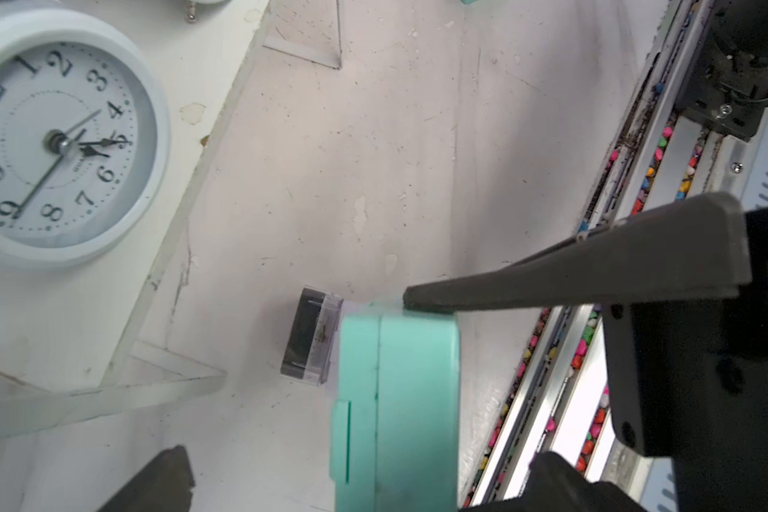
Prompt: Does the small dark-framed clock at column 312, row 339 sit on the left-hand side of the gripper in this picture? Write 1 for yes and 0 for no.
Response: 1

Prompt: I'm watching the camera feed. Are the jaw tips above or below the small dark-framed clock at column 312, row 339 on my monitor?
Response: The jaw tips appear below the small dark-framed clock at column 312, row 339 in the image.

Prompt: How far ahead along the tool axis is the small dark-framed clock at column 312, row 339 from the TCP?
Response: Something like 15.7 cm.

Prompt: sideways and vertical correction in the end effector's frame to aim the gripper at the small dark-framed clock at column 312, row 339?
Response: Go 3.6 cm to the left and 9.0 cm down.

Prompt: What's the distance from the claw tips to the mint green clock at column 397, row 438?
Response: The mint green clock at column 397, row 438 is 1.1 cm away.

